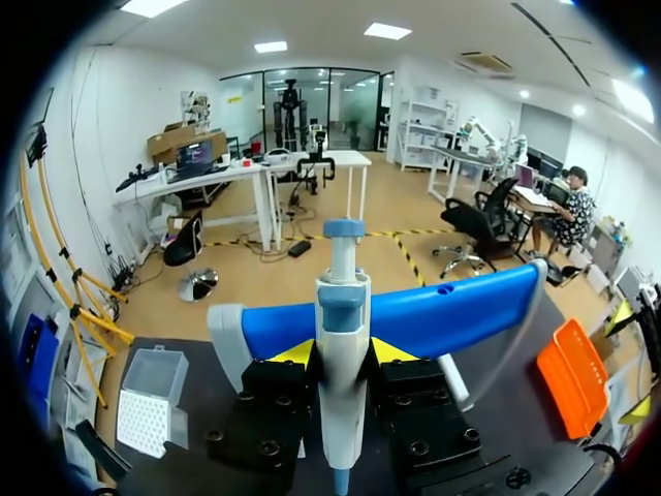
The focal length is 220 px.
Input: Which is the more faraway one, pixel (233, 295) or pixel (289, 181)?
Output: pixel (289, 181)
Input: Tell me the distance between the camera and pixel (404, 160).
Output: 12.8 feet
Input: the depth at pixel (311, 145)?
Output: 4.3 feet
Input: checking depth order, pixel (383, 364) or pixel (219, 179) nearer the camera?
Output: pixel (383, 364)
Input: From where this photo was taken, how far away is pixel (195, 137)?
Output: 8.0 feet
